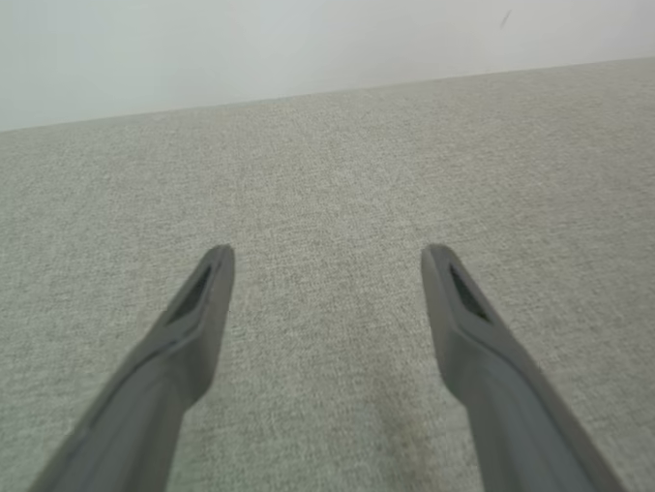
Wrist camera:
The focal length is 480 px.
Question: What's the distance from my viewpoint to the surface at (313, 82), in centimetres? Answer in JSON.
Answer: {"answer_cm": 46.1}

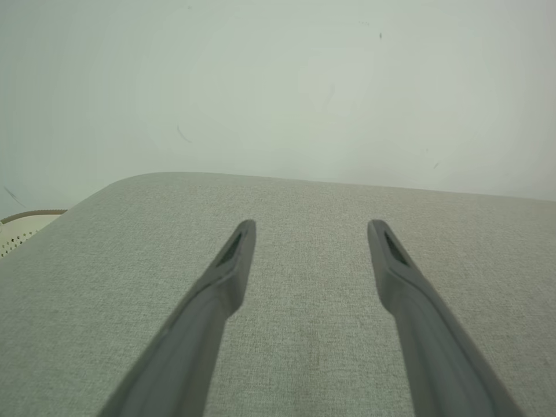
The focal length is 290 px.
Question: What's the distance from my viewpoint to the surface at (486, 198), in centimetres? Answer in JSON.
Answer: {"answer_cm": 42.0}

